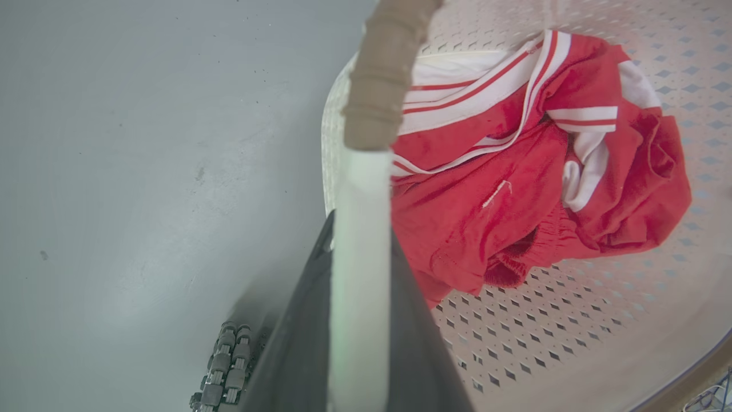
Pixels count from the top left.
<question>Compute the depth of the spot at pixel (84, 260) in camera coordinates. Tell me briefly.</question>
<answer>Close to 38.9 cm.</answer>
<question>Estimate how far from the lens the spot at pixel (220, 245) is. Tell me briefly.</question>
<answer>About 43.1 cm from the camera.</answer>
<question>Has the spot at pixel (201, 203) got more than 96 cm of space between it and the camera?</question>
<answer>no</answer>
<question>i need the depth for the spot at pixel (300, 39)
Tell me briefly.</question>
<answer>About 39.3 cm.</answer>
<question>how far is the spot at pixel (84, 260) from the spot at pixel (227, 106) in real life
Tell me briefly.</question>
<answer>About 30.8 cm.</answer>
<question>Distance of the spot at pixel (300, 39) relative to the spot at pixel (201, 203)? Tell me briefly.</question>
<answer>I get 27.9 cm.</answer>
